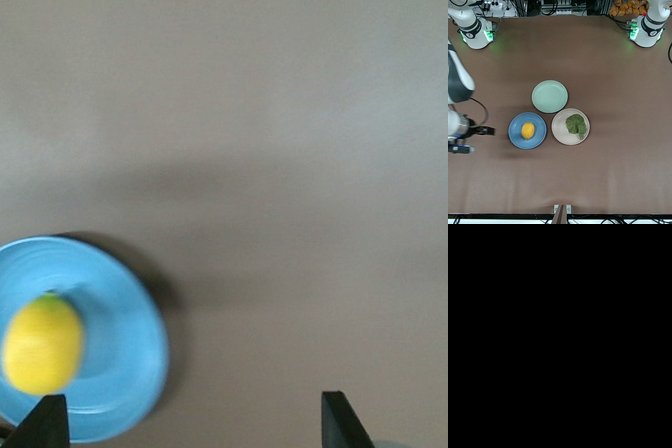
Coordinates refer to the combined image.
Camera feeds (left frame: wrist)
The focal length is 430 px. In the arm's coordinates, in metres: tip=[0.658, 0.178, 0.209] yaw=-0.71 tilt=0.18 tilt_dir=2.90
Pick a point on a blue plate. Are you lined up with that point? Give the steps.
Blue plate: pixel (122, 345)
Spot straight below the gripper: (249, 262)
Error right in the image ≈ -0.115 m
Error up in the image ≈ -0.080 m
Image right, in the arm's axes = (cos(yaw), sin(yaw)) = (cos(-0.71), sin(-0.71)) = (0.758, -0.652)
Image up, in the arm's axes = (-sin(yaw), cos(yaw)) = (0.652, 0.758)
Move = error right × image right + error up × image up = -0.115 × (0.758, -0.652) + (-0.080) × (0.652, 0.758) = (-0.139, 0.014) m
Target = tip + move = (0.658, 0.178) + (-0.139, 0.014) = (0.519, 0.192) m
Length of the move = √((-0.139)² + 0.014²) = 0.140 m
Lined up (within 0.02 m)? 0.140 ≥ 0.02, so no
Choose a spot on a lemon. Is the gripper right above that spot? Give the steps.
Lemon: pixel (41, 343)
Spot straight below the gripper: (249, 262)
Error right in the image ≈ -0.159 m
Error up in the image ≈ -0.055 m
Image right, in the arm's axes = (cos(yaw), sin(yaw)) = (cos(-0.71), sin(-0.71)) = (0.758, -0.652)
Image up, in the arm's axes = (-sin(yaw), cos(yaw)) = (0.652, 0.758)
Move = error right × image right + error up × image up = -0.159 × (0.758, -0.652) + (-0.055) × (0.652, 0.758) = (-0.156, 0.062) m
Target = tip + move = (0.658, 0.178) + (-0.156, 0.062) = (0.502, 0.240) m
Length of the move = √((-0.156)² + 0.062²) = 0.168 m
Lined up (within 0.02 m)? 0.168 ≥ 0.02, so no
